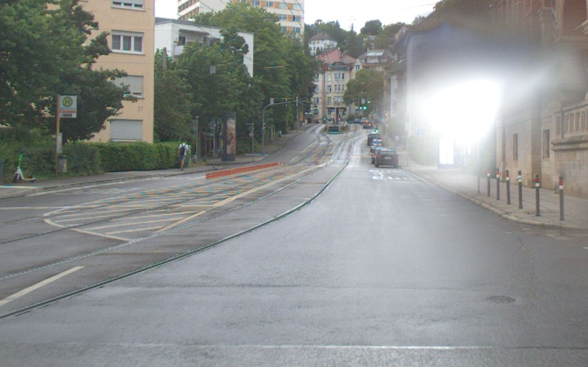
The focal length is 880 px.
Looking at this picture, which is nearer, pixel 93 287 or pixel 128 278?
pixel 93 287

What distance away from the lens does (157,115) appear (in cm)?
6715

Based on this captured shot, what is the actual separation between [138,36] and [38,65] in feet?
70.6

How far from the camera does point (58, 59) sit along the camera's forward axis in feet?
122

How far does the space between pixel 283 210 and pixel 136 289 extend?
10.8 metres

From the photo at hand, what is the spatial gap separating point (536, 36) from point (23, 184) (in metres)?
18.5

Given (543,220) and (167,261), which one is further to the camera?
(543,220)

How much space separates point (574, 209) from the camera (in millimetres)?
18983

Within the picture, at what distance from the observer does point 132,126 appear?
59196mm

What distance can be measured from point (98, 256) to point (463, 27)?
41.4m

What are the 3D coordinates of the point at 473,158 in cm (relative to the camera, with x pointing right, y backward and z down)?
(1056, -5129, -139)

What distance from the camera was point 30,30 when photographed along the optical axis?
34325 millimetres

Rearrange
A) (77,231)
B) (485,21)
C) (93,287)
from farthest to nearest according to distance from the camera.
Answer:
(485,21) > (77,231) > (93,287)

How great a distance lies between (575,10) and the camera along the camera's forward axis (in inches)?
1006

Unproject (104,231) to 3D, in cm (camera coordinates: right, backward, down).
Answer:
(-320, -1556, 76)

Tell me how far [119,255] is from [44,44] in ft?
87.3

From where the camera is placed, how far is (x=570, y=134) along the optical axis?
25.1 m

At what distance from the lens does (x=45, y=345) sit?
6.78m

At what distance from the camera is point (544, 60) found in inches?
1183

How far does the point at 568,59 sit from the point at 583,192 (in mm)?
4626

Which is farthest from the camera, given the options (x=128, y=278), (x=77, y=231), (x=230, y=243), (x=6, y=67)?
(x=6, y=67)

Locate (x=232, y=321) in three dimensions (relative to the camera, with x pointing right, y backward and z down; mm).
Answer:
(-498, -7438, 1076)

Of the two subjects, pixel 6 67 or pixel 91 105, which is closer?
pixel 6 67
